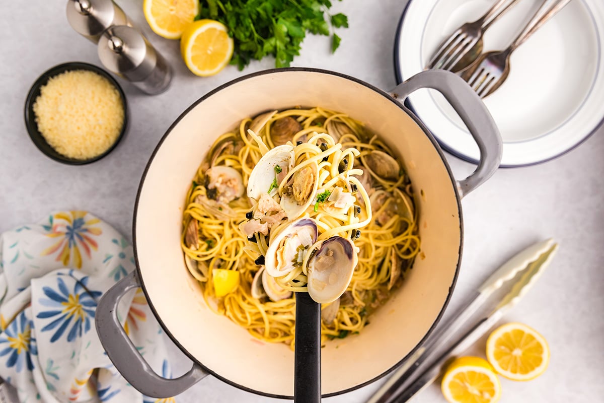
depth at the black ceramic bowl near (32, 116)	56 cm
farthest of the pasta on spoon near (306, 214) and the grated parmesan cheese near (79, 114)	the grated parmesan cheese
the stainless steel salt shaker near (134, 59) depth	52 cm
